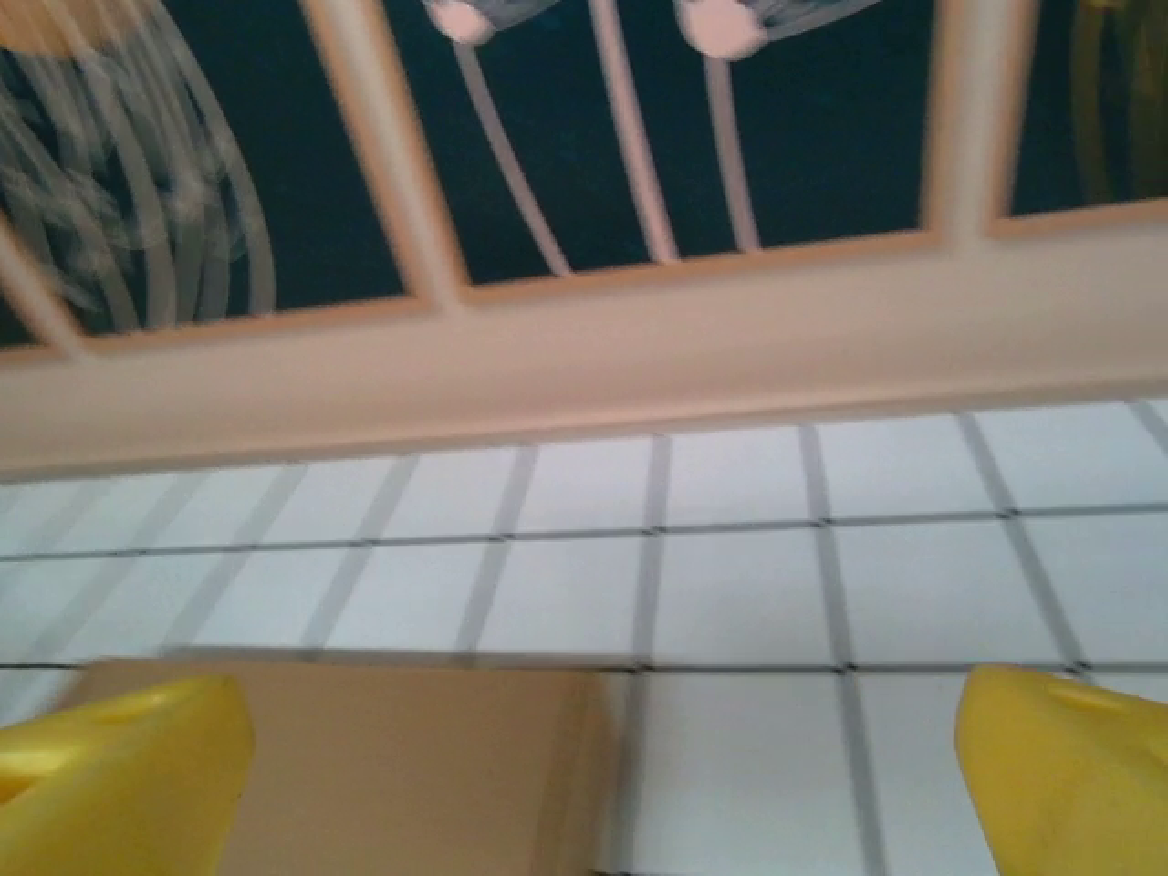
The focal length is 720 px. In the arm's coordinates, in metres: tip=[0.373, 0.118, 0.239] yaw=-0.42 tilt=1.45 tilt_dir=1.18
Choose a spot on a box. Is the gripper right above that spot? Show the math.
Box: pixel (387, 771)
Spot straight below the gripper: below the image
Error right in the image ≈ -0.122 m
Error up in the image ≈ 0.112 m
Image right, in the arm's axes = (cos(yaw), sin(yaw)) = (cos(-0.42), sin(-0.42)) = (0.913, -0.408)
Image up, in the arm's axes = (-sin(yaw), cos(yaw)) = (0.408, 0.913)
Move = error right × image right + error up × image up = -0.122 × (0.913, -0.408) + 0.112 × (0.408, 0.913) = (-0.066, 0.152) m
New position = tip + move = (0.373, 0.118) + (-0.066, 0.152) = (0.307, 0.270) m
Distance to move = √((-0.066)² + 0.152²) = 0.166 m
Lined up (within 0.02 m)? 0.166 ≥ 0.02, so no
